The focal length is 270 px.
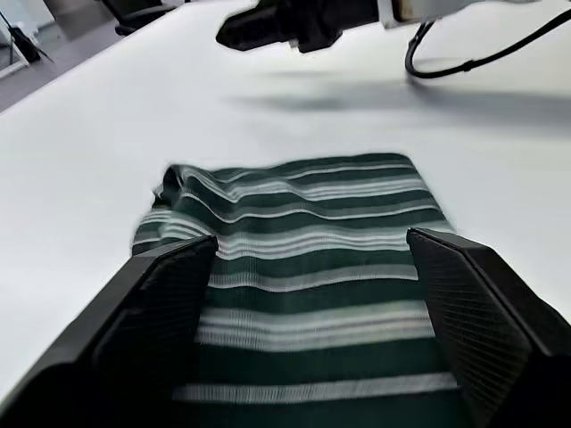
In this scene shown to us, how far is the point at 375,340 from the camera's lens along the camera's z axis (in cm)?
9.3

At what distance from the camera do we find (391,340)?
9.2 cm

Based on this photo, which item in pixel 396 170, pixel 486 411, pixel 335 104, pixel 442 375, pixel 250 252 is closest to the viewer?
pixel 486 411

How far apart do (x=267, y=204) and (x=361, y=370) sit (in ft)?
0.300

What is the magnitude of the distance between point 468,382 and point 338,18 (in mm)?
251

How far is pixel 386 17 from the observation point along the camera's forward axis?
0.655 feet

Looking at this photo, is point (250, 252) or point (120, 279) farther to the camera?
point (250, 252)

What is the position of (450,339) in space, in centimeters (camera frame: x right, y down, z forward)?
(4.2, 3.0, 7.2)

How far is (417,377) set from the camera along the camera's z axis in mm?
84

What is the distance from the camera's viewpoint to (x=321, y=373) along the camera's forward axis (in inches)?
3.49

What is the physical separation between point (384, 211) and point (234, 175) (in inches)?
3.81

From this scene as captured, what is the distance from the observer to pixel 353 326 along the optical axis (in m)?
0.097

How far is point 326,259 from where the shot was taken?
0.380 ft

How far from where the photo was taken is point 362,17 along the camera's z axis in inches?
8.18

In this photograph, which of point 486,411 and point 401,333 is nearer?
point 486,411

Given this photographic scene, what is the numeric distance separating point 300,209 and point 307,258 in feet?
0.112

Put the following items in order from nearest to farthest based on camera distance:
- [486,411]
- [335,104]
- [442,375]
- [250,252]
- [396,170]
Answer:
[486,411], [442,375], [250,252], [396,170], [335,104]

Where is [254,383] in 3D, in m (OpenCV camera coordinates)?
(-0.013, 0.050, 0.087)

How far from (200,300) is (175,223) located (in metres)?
0.059

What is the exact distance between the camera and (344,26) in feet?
0.708

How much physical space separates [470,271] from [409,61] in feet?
0.928

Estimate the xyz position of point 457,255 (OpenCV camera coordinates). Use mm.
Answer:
(42, 7, 69)

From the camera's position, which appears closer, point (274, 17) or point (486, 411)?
point (486, 411)
